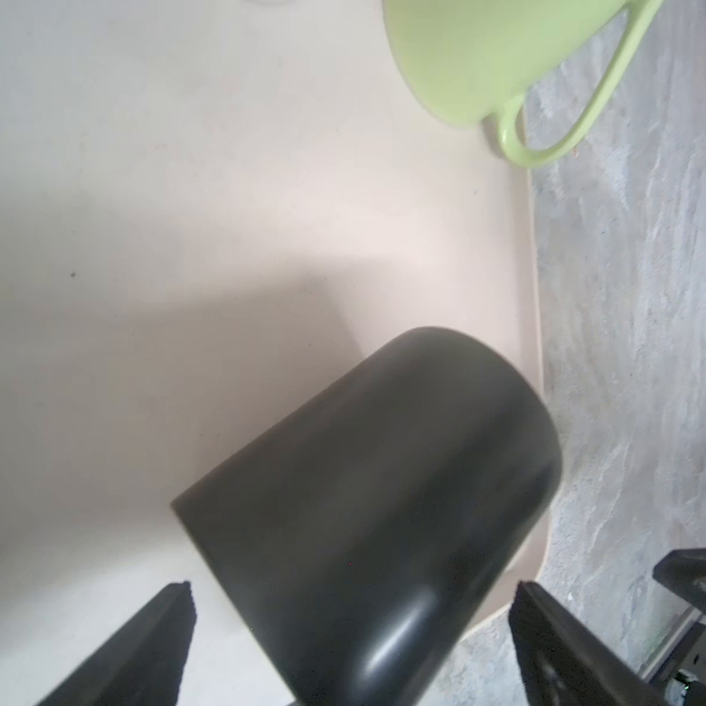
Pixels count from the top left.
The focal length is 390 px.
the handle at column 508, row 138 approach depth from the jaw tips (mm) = 188
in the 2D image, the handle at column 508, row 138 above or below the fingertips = above
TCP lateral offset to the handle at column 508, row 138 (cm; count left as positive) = -8.9
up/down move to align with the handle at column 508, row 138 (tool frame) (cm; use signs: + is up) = 10.0
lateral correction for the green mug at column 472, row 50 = right
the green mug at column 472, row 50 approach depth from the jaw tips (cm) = 15.4
